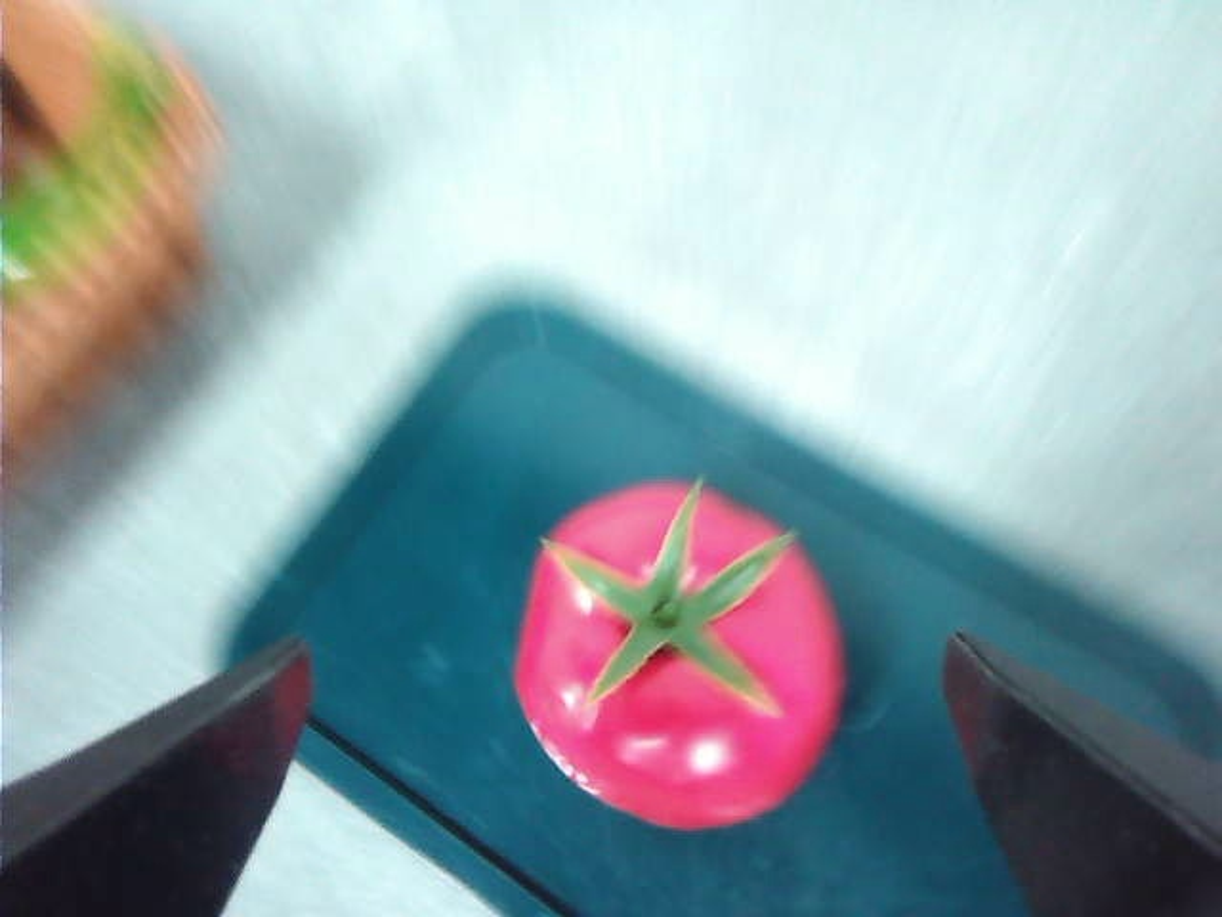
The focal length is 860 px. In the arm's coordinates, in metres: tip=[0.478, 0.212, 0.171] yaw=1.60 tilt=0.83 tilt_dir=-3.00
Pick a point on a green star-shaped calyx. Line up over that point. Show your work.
Green star-shaped calyx: at (669, 606)
Going straight down, the gripper lands at: (665, 733)
Offset right in the image ≈ 0.002 m
Offset up in the image ≈ 0.026 m
Image right, in the arm's axes = (cos(yaw), sin(yaw)) = (cos(1.60), sin(1.60)) = (-0.029, 1.000)
Image up, in the arm's axes = (-sin(yaw), cos(yaw)) = (-1.000, -0.029)
Move = offset right × image right + offset up × image up = 0.002 × (-0.029, 1.000) + 0.026 × (-1.000, -0.029) = (-0.026, 0.001) m
Target = tip + move = (0.478, 0.212) + (-0.026, 0.001) = (0.452, 0.213) m
Length of the move = √((-0.026)² + 0.001²) = 0.026 m
Lined up before the move (within 0.02 m)? 0.026 ≥ 0.02, so no
